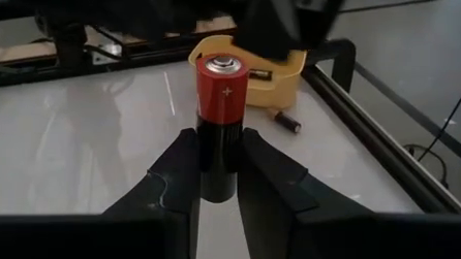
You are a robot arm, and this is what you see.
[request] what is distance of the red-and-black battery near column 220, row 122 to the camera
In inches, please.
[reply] 3.7 in.
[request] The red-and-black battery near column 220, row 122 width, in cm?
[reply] 1.3 cm.
